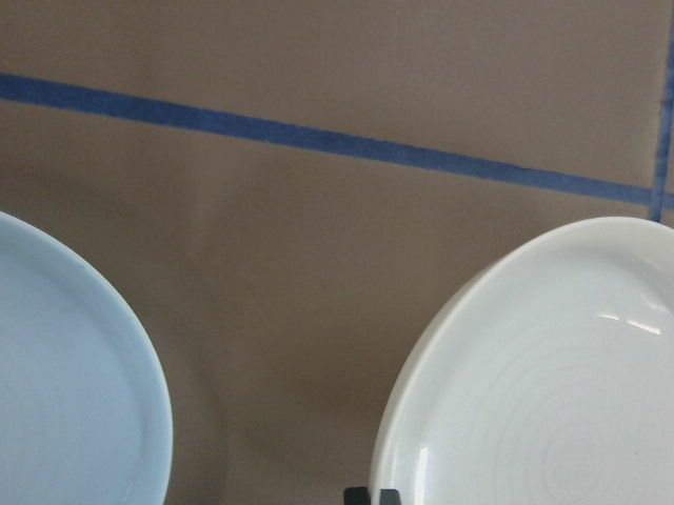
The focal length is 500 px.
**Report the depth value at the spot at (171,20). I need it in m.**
0.197

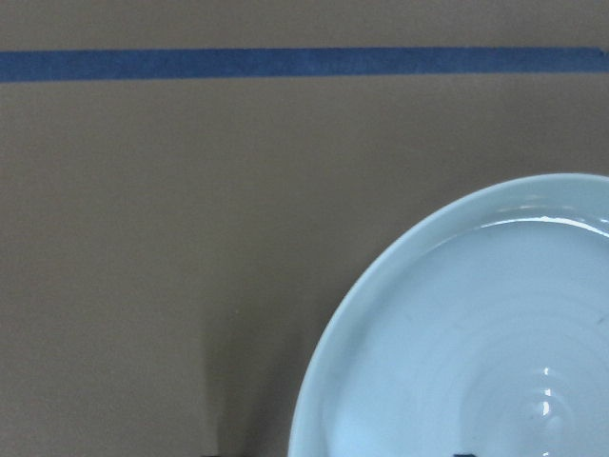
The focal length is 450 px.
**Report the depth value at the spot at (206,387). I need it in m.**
0.157

